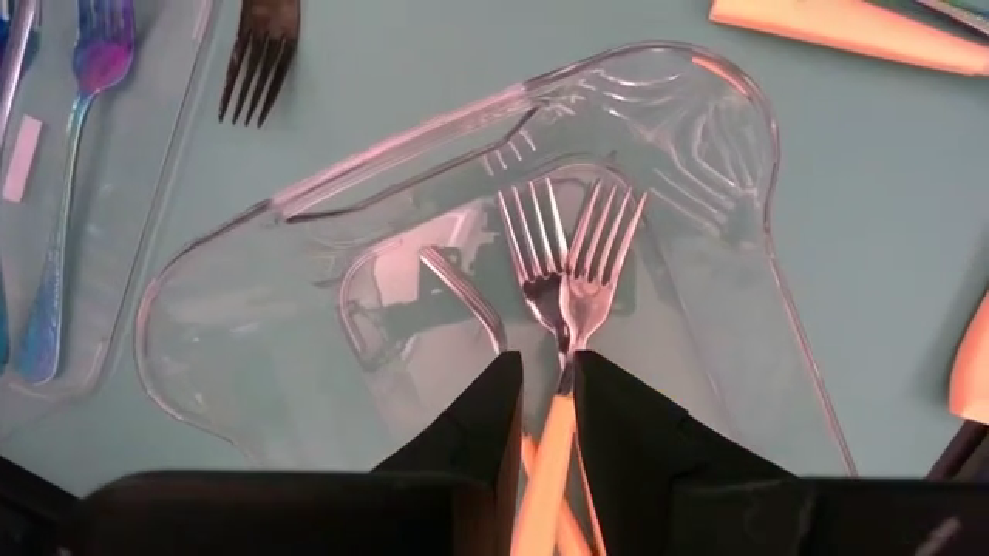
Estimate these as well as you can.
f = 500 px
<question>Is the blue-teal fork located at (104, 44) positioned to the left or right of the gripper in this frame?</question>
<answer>Left</answer>
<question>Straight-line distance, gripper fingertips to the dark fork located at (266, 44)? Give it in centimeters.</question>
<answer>19.2 cm</answer>
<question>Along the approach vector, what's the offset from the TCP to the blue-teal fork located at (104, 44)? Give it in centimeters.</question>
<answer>13.9 cm</answer>
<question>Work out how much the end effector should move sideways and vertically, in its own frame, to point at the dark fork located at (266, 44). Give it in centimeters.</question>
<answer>Left by 11.0 cm; up by 7.9 cm</answer>
